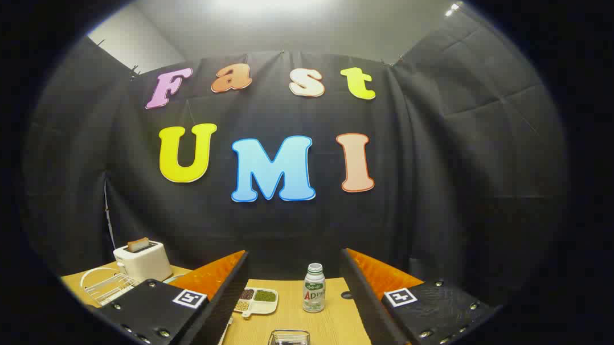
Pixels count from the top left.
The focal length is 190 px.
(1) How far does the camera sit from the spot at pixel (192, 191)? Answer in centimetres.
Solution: 67.4 centimeters
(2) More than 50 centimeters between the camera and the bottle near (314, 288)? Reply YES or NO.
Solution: NO
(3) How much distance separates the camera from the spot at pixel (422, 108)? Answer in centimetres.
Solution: 74.2 centimeters
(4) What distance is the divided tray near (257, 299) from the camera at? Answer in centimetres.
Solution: 41.8 centimeters
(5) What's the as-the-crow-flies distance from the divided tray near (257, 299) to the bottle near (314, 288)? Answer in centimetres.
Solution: 21.1 centimeters
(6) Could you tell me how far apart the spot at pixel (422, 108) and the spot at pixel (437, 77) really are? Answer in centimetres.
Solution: 23.5 centimeters
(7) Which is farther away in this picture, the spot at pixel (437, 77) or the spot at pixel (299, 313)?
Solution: The spot at pixel (437, 77)
